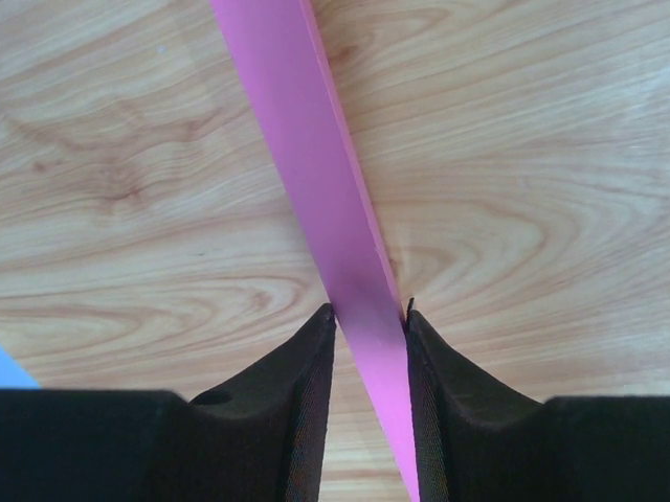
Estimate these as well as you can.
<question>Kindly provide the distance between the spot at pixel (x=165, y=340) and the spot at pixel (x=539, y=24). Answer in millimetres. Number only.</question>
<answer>180</answer>
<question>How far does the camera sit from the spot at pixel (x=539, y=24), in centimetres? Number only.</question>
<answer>10.7</answer>
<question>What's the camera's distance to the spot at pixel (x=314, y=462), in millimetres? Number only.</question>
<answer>91</answer>
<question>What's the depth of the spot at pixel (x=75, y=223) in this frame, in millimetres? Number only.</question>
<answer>171</answer>
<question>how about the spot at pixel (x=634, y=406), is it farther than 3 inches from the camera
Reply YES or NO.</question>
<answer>NO</answer>
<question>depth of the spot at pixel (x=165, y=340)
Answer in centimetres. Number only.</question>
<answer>20.0</answer>
